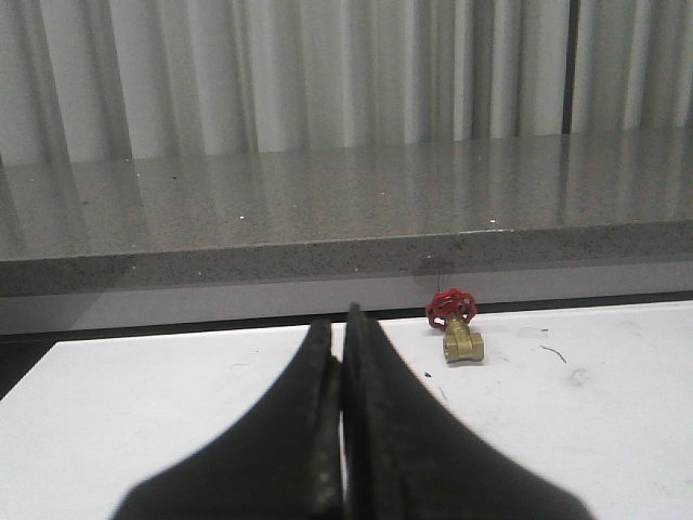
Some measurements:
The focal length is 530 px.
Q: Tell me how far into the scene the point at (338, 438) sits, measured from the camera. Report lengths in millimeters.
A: About 84 millimeters
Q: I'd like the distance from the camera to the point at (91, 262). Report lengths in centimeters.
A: About 56.5 centimeters
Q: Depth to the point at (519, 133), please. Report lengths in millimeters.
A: About 1234 millimeters
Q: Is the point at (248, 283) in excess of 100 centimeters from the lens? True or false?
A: False
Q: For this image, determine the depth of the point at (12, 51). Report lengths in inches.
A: About 44.0 inches
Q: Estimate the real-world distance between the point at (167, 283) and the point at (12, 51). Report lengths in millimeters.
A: About 860 millimeters
